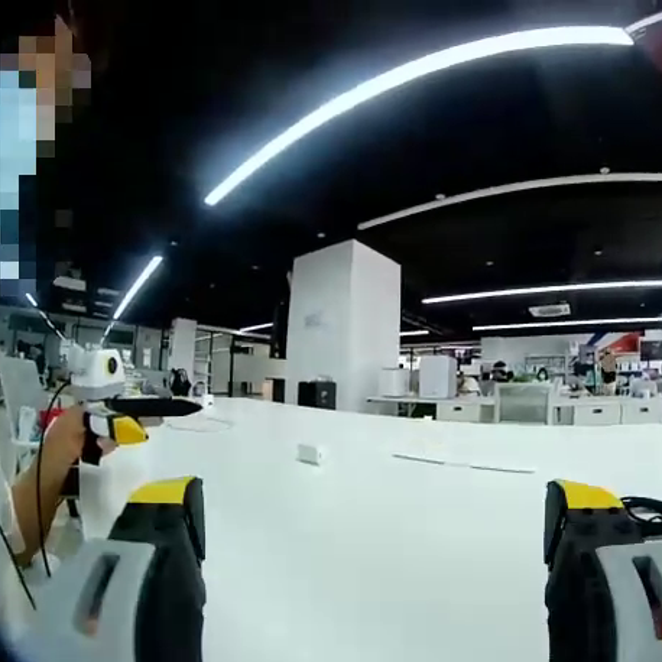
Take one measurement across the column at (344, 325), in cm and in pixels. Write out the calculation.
Actual span ≈ 143.9 cm
Edges: (290, 321), (399, 329)
Span in pixels = √((399 - 290)² + (329 - 321)²) = 109 px
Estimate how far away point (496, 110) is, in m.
1.603
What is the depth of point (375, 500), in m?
0.367
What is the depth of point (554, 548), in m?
0.072
